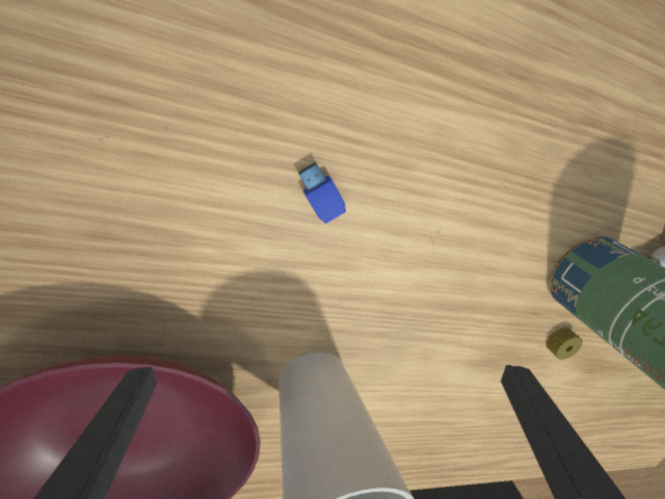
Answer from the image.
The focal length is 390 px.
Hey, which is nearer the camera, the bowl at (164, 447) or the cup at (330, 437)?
The cup
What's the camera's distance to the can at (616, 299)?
11 inches
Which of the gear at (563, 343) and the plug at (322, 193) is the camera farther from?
The gear
